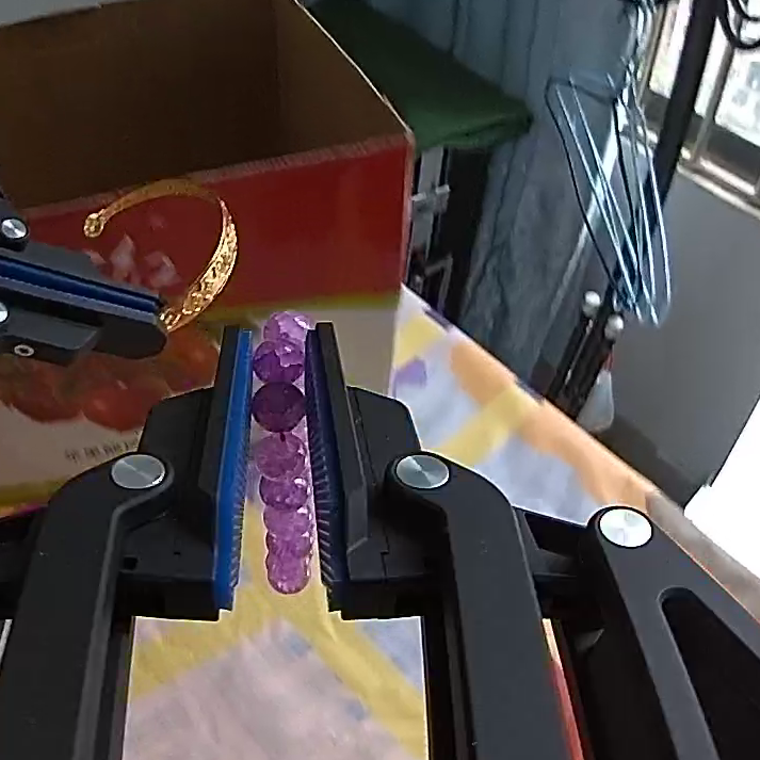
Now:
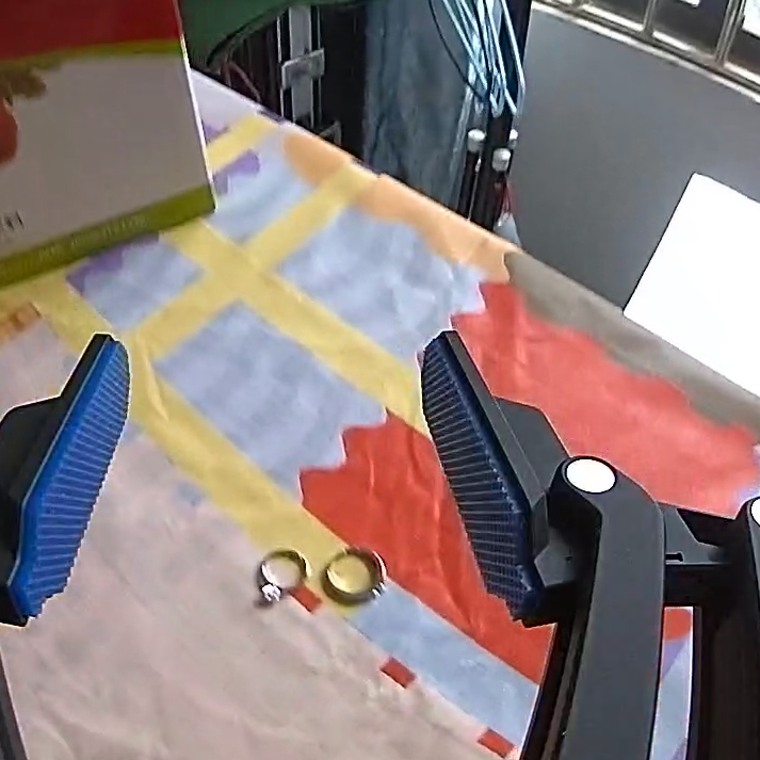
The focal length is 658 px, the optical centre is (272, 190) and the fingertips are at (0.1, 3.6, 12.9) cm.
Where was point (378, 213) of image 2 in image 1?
[538, 445]
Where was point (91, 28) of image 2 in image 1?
[313, 279]
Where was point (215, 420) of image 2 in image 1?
[382, 645]
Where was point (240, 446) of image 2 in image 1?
[402, 669]
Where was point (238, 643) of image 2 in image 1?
out of view
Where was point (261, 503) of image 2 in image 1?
[417, 722]
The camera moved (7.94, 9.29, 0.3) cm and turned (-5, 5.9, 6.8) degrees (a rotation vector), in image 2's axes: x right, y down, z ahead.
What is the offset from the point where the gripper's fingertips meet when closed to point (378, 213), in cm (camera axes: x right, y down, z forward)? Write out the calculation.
In image 1: (538, 445)
Lens distortion: too large to triangulate
Estimated depth ≈ 38.6 cm
Right of the camera = (x - centre x) * depth / focal length = (378 - 272) * 38.6 / 658 = 6.2 cm
Down from the camera = (y - centre y) * depth / focal length = (213 - 190) * 38.6 / 658 = 1.3 cm
Offset = (right, down, depth) - fingertips = (6.2, 1.3, 38.6) - (0.1, 3.6, 12.9) = (6.1, -2.3, 25.7) cm
Between the fingers? no
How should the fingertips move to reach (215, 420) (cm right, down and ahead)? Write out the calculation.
In image 1: (382, 645)
Lens distortion: too large to triangulate
Estimated depth ≈ 29.6 cm
Right of the camera ≈ -2.7 cm
Down from the camera ≈ 10.9 cm
Offset = (right, down, depth) - fingertips = (-2.7, 10.9, 29.6) - (0.1, 3.6, 12.9) = (-2.8, 7.3, 16.7) cm
Between the fingers? no
